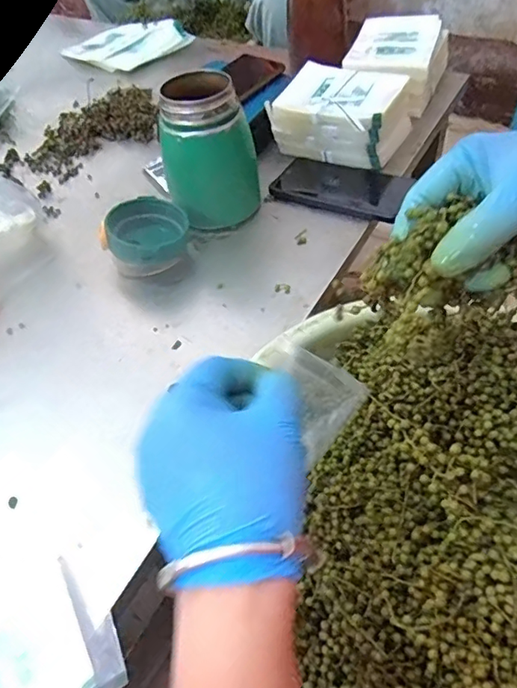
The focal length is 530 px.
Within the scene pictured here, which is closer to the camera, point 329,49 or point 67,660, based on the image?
point 67,660

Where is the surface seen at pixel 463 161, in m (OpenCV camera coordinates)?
(0.111, -0.099, 0.285)

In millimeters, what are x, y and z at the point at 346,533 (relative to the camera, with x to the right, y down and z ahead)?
(58, 126, 349)

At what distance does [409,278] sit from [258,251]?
1.091 feet

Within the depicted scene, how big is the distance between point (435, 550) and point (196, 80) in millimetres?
491

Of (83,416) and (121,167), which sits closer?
(83,416)

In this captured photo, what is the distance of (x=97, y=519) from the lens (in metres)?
0.41

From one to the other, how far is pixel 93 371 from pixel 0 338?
0.12m

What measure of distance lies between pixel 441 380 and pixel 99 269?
39.7 centimetres

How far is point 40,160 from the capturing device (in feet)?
2.43

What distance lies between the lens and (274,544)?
0.21 meters

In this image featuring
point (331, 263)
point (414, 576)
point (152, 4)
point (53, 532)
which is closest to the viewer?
point (414, 576)

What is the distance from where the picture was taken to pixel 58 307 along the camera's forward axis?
563mm

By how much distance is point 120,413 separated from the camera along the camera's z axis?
1.545 feet

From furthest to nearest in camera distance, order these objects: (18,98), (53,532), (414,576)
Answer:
(18,98), (53,532), (414,576)

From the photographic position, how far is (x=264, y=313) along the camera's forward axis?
527 millimetres

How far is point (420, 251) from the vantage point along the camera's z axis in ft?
0.90

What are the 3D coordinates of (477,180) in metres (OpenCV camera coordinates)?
(0.118, -0.088, 0.284)

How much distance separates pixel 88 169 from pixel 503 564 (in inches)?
26.65

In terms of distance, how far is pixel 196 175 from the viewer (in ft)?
1.85

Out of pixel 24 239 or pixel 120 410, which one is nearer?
pixel 120 410

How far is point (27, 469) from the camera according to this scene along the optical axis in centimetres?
44.6

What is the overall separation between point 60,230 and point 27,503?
13.97 inches
